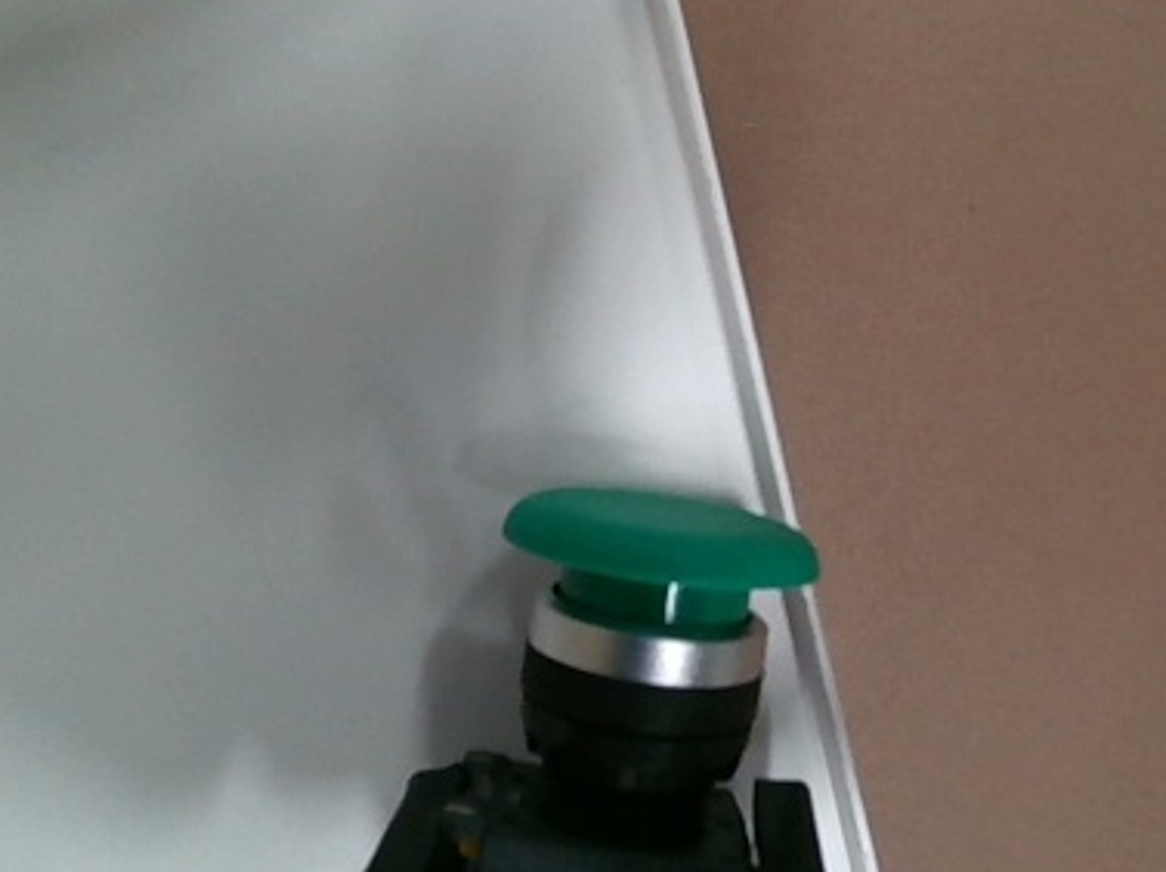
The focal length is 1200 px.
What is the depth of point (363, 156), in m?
0.163
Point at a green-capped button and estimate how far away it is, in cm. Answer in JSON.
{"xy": [672, 564], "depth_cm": 14.2}
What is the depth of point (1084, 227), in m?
0.257
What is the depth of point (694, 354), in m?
0.170
